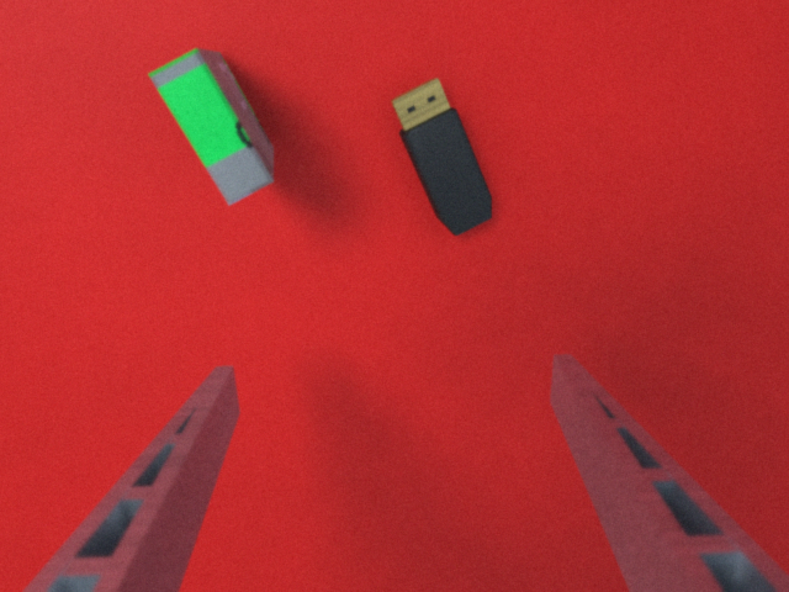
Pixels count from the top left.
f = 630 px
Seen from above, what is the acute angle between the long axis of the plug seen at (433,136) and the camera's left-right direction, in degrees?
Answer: 65 deg
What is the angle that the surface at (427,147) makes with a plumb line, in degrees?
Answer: 90 deg
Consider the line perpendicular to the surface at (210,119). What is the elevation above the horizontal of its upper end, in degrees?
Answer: 90 deg
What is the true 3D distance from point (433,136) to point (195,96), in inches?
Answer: 3 inches
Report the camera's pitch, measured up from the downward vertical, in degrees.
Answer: 23 deg
